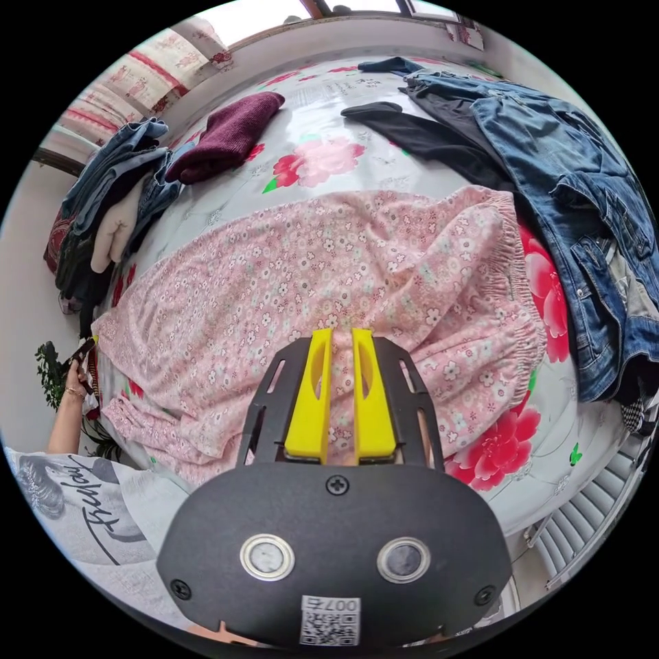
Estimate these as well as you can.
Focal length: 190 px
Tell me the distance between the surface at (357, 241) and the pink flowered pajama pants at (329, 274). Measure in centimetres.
Close to 4.5 centimetres.

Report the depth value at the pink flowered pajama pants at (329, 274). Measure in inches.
7.1 inches, roughly.

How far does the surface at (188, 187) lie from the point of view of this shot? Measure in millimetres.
Around 322 millimetres.

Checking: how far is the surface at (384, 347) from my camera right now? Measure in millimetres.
Close to 99 millimetres.

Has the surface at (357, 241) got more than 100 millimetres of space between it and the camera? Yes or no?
Yes.

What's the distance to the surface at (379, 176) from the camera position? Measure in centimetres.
Somewhere near 19.0 centimetres.

